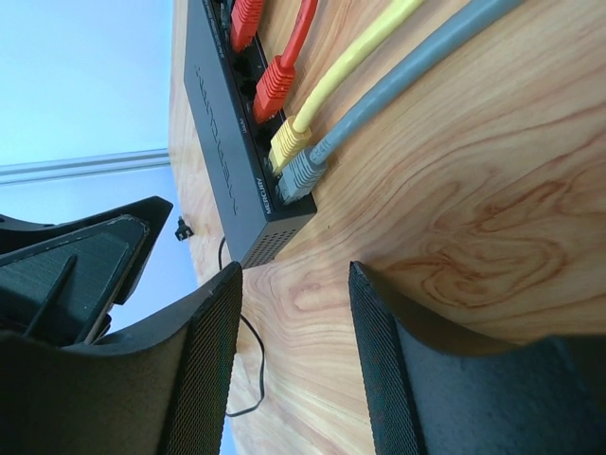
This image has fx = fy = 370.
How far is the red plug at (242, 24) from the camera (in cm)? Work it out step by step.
Physical size ~ 1.2 cm
Endpoints: (232, 22), (256, 27)
Apparent size = sqrt((256 - 232)**2 + (27 - 22)**2) = 25 px
Distance = focal length * physical size / apparent size = 370 * 1.2 / 25 = 17.8 cm
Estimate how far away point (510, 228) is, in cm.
8.3
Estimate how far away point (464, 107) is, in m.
0.09
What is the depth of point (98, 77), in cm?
50.7
